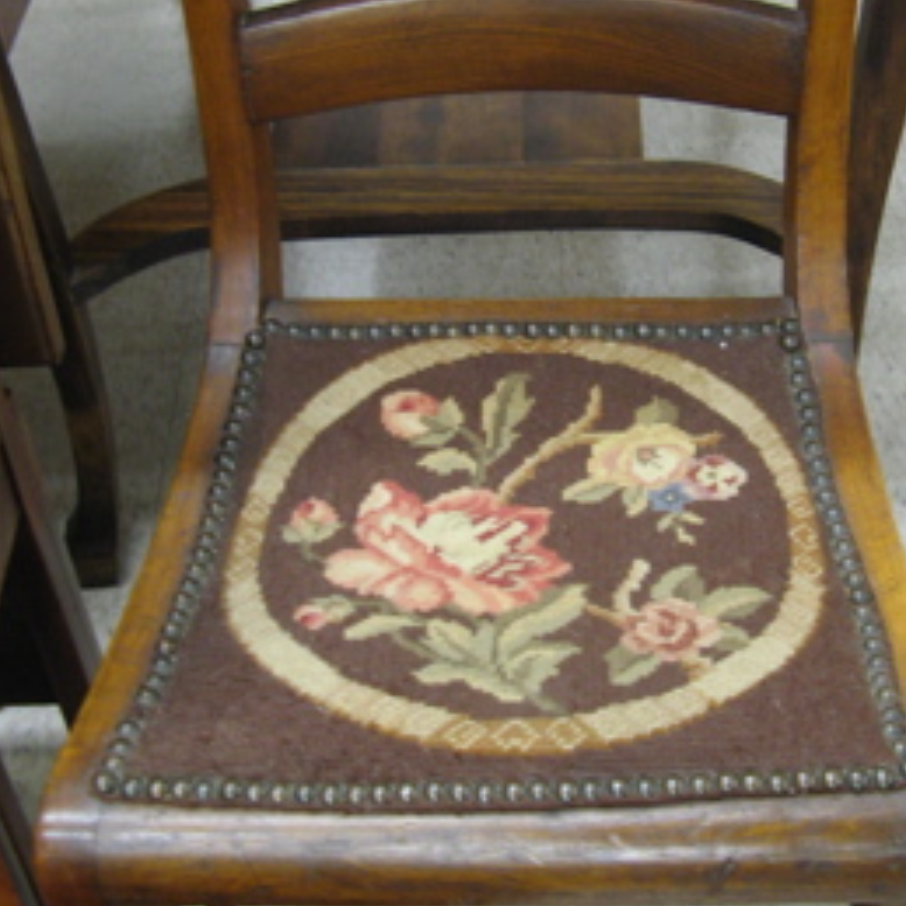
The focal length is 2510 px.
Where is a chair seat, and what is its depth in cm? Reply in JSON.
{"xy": [522, 578], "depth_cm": 137.8}
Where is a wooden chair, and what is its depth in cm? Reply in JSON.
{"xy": [519, 463], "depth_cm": 145.2}
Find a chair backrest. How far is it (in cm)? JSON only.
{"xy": [508, 22], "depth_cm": 148.1}
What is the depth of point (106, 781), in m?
1.26
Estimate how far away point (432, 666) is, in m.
1.33
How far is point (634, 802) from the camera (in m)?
1.26
